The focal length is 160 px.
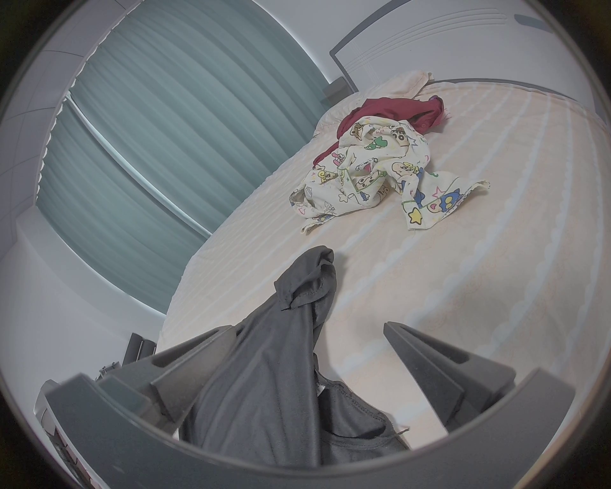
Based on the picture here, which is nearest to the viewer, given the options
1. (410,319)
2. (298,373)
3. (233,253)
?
(410,319)

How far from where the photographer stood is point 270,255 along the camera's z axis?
1.362 ft

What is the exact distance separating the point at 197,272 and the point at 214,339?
3.228ft

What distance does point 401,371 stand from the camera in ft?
0.408

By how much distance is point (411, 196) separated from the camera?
195 mm

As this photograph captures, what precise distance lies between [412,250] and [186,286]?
1.103 m

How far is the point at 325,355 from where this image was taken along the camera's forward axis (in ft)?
0.605

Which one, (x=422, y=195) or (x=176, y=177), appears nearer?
(x=422, y=195)

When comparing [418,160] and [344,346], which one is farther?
[418,160]

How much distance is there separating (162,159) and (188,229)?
0.700 m

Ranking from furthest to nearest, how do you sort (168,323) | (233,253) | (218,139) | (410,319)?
(218,139) → (168,323) → (233,253) → (410,319)

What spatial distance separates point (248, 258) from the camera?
1.625 ft

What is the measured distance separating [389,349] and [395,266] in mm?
101

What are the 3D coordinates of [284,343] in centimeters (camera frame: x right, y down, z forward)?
(-3.0, 14.7, 22.0)

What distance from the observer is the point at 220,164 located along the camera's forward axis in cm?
122.7

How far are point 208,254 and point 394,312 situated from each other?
986 millimetres

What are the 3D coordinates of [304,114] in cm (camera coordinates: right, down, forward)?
(-0.7, -114.4, 121.8)

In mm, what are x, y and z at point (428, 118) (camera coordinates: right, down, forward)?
(292, -298, 269)

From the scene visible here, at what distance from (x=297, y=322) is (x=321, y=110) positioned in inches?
66.40

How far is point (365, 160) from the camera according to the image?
0.272 meters

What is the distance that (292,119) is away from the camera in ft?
3.978

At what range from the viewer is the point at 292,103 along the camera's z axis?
3.747ft

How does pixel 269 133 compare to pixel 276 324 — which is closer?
pixel 276 324
